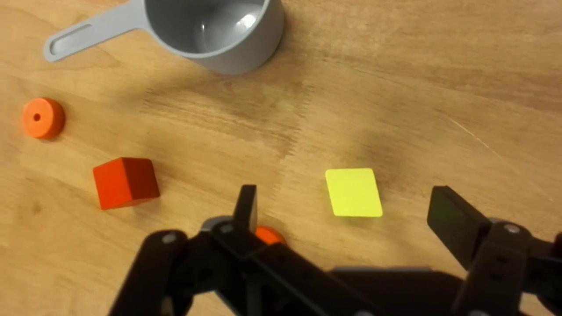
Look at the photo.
Question: How wide must the gripper open to fit around the yellow block seen at <352, 183> in metres?
Answer: 0.028 m or so.

Question: For this image, determine the depth of the orange block seen at <124, 177>. Report lengths in metres.
Answer: The orange block seen at <124, 177> sits about 0.229 m away.

Question: How far is the cup seen at <223, 33> from the orange block seen at <124, 177> in metres?
Answer: I get 0.131 m.

